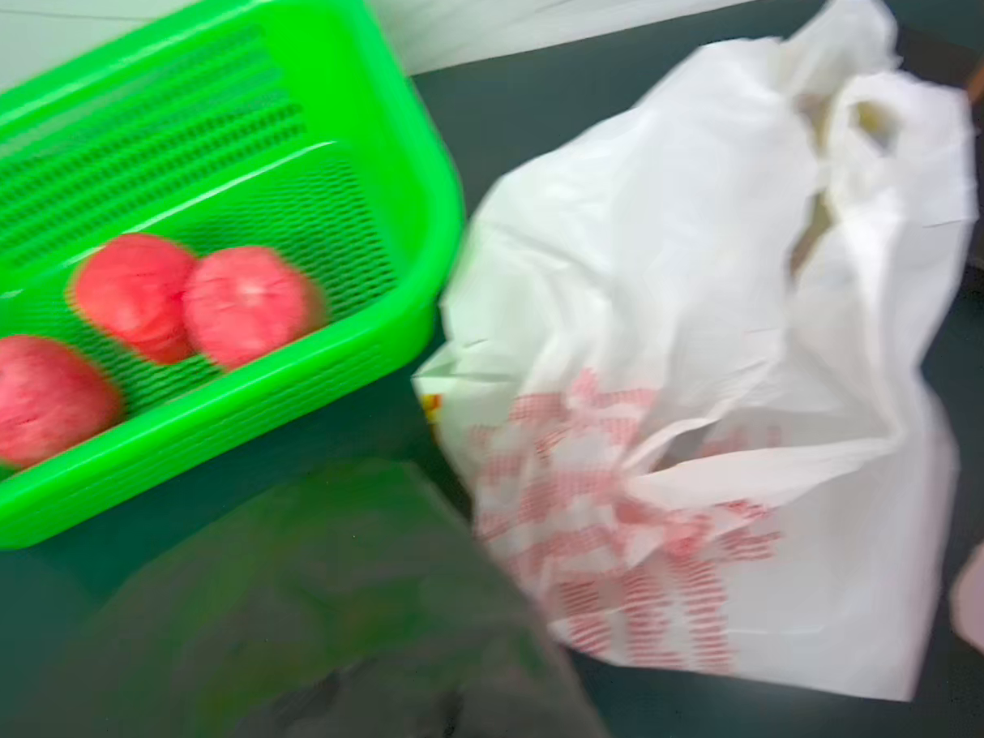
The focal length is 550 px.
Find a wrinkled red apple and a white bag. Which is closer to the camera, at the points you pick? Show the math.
Wrinkled red apple: at (26, 398), depth ≈ 30.2 cm
White bag: at (690, 425), depth ≈ 22.3 cm
Depths: 22.3 < 30.2
Answer: white bag
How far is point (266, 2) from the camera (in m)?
0.35
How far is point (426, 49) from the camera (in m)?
0.45
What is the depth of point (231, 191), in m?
0.43
